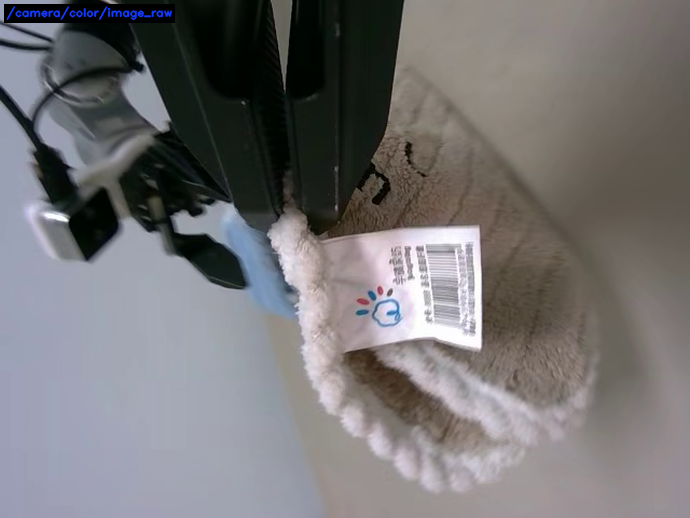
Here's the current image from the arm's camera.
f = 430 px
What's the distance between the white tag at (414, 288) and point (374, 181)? Roughly 34 mm.
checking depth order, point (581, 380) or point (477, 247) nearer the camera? Point (477, 247).
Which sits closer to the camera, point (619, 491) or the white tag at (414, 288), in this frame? The white tag at (414, 288).
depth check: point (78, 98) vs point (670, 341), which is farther Point (78, 98).
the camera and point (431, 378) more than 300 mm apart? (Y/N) N.
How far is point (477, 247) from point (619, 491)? Roughly 159 mm.
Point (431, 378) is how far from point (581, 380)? Roughly 49 mm.
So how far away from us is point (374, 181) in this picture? Roughly 125 mm.
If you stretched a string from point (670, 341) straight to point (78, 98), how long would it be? Roughly 393 mm.
